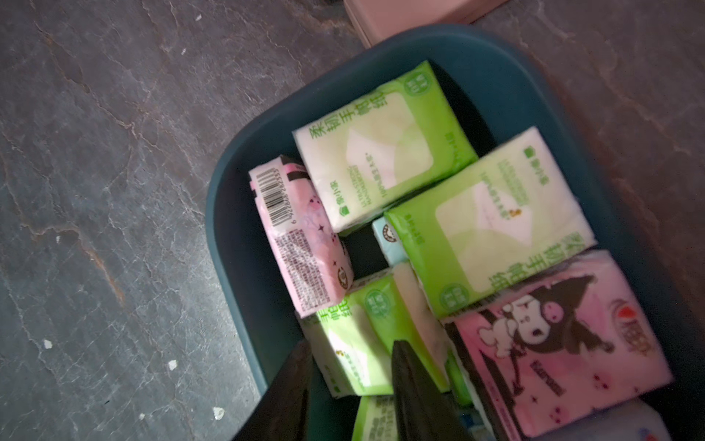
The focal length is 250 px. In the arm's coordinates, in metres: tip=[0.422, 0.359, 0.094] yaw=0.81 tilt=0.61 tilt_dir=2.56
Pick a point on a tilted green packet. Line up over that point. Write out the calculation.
Tilted green packet: at (350, 344)
Spot straight below the gripper: (356, 334)
Gap right in the image ~ -0.004 m
Gap up in the image ~ -0.006 m
Image right, in the arm's axes = (cos(yaw), sin(yaw)) = (cos(0.81), sin(0.81)) = (0.689, 0.724)
Image up, in the arm's axes = (-sin(yaw), cos(yaw)) = (-0.724, 0.689)
Move = gap right * image right + gap up * image up = -0.004 * (0.689, 0.724) + (-0.006) * (-0.724, 0.689) = (0.002, -0.007) m
New position = tip + move = (0.422, 0.359) + (0.002, -0.007) = (0.424, 0.352) m
Length of the move = sqrt(0.002**2 + (-0.007)**2) = 0.007 m
Lined up to begin with (within 0.02 m)? 0.007 < 0.02, so yes
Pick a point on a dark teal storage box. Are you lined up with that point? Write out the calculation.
Dark teal storage box: at (229, 172)
Spot straight below the gripper: (356, 334)
Gap right in the image ~ -0.061 m
Gap up in the image ~ 0.073 m
Image right, in the arm's axes = (cos(yaw), sin(yaw)) = (cos(0.81), sin(0.81)) = (0.689, 0.724)
Image up, in the arm's axes = (-sin(yaw), cos(yaw)) = (-0.724, 0.689)
Move = gap right * image right + gap up * image up = -0.061 * (0.689, 0.724) + 0.073 * (-0.724, 0.689) = (-0.095, 0.006) m
New position = tip + move = (0.422, 0.359) + (-0.095, 0.006) = (0.327, 0.365) m
Length of the move = sqrt((-0.095)**2 + 0.006**2) = 0.095 m
Lined up (within 0.02 m)? 0.095 >= 0.02, so no
